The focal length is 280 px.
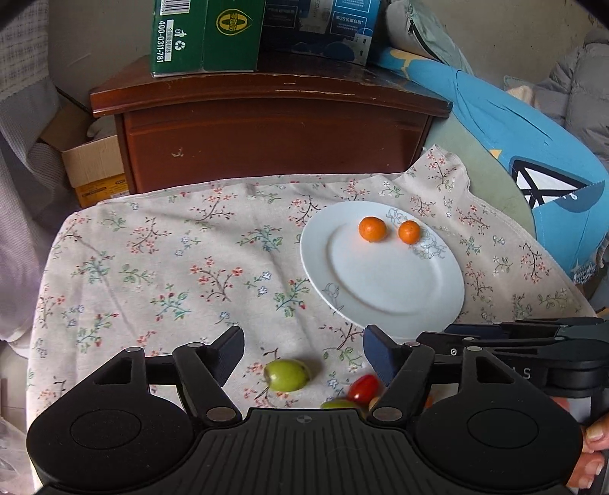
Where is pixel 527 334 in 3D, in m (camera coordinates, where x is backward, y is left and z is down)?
(-0.166, -0.172, 0.056)

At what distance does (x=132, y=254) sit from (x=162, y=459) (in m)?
0.293

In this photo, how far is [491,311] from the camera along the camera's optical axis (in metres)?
0.294

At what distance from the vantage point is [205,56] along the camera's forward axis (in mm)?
220

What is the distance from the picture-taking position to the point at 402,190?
42.9 cm

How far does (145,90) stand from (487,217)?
17.59 inches

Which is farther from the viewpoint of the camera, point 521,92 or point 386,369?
point 521,92

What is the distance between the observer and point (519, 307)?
0.309 m

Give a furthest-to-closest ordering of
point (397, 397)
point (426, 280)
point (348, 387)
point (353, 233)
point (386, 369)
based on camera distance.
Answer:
point (353, 233)
point (426, 280)
point (348, 387)
point (386, 369)
point (397, 397)

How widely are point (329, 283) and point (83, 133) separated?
0.600 meters

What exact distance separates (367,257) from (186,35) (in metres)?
0.318

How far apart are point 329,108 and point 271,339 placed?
283 mm

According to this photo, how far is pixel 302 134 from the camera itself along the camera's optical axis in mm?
344

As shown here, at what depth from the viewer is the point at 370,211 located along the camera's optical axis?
37.3 centimetres

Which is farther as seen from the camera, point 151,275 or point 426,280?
point 426,280

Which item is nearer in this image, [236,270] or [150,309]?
[150,309]

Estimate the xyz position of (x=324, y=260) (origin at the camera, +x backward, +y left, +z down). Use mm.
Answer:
(-305, -21, -3)

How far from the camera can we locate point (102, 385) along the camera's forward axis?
0.197 ft

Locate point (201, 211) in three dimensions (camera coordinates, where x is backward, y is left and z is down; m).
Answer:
(-0.336, 0.131, -0.065)

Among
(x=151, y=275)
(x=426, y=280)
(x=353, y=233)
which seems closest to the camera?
(x=151, y=275)

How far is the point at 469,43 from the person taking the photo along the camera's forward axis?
610 millimetres

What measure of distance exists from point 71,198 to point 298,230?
1.417 ft

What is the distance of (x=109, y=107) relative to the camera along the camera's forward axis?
0.212 m
